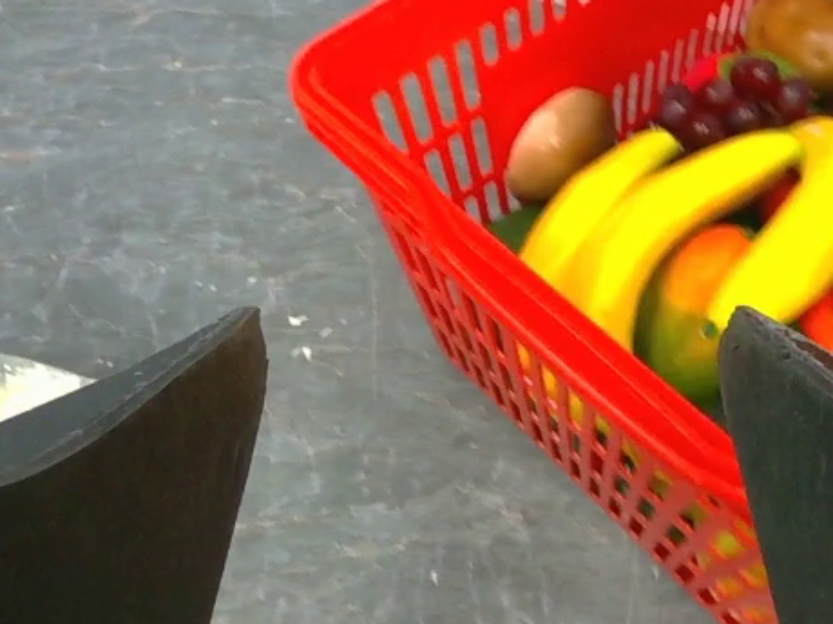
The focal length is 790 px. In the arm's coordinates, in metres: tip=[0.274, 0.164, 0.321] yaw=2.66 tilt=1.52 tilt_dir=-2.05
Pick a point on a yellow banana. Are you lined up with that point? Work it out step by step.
Yellow banana: at (810, 241)
Spot straight below the gripper: (510, 622)
Error right in the image ≈ 0.128 m
Error up in the image ≈ 0.115 m
Image right, in the arm's axes = (cos(yaw), sin(yaw)) = (cos(2.66), sin(2.66)) = (-0.886, 0.463)
Image up, in the arm's axes = (-sin(yaw), cos(yaw)) = (-0.463, -0.886)
Move = error right × image right + error up × image up = 0.128 × (-0.886, 0.463) + 0.115 × (-0.463, -0.886) = (-0.167, -0.043) m
Target = tip + move = (0.274, 0.164) + (-0.167, -0.043) = (0.107, 0.121) m
Length of the move = √((-0.167)² + (-0.043)²) = 0.172 m
Lined up (within 0.02 m)? 0.172 ≥ 0.02, so no
